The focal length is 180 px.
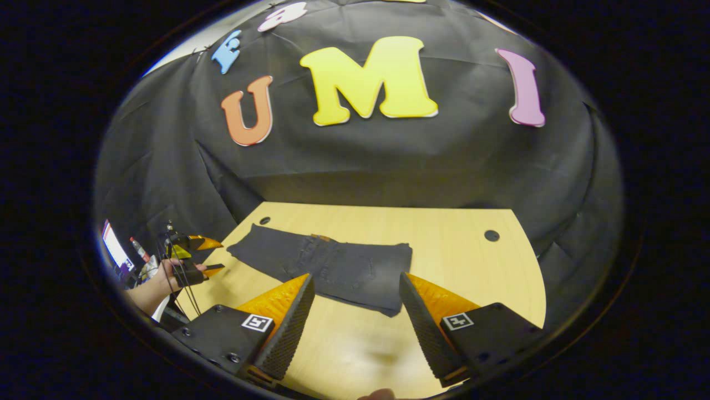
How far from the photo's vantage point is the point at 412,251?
471 mm

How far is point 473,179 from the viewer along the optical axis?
456 mm

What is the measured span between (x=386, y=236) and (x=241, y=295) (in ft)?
1.67

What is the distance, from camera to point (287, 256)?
49.9cm

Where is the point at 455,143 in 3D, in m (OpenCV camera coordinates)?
(0.269, -0.190, 0.406)

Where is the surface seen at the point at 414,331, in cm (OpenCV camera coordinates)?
(12.1, 30.0, 26.8)

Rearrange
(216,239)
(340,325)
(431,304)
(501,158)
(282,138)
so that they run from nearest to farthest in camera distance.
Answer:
(431,304)
(340,325)
(501,158)
(282,138)
(216,239)

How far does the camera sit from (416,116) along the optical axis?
1.307ft

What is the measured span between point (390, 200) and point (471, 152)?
323 millimetres

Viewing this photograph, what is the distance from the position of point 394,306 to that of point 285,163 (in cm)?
61.1

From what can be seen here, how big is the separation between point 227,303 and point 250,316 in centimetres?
51.8

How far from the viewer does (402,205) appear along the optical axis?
0.64m

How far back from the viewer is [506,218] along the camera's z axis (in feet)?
1.61

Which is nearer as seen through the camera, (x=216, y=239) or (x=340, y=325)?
(x=340, y=325)

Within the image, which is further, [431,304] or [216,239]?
[216,239]

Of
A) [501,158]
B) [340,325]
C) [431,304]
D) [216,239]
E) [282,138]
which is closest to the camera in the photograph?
[431,304]

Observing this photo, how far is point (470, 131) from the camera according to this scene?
0.37 meters

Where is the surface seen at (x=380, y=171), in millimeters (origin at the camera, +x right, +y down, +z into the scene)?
(74, -114, 527)

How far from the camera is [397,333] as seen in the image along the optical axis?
0.27 m

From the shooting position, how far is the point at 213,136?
58.2 centimetres

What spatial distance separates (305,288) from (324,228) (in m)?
0.51

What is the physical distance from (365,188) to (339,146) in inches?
6.99

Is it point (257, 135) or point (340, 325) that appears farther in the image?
point (257, 135)
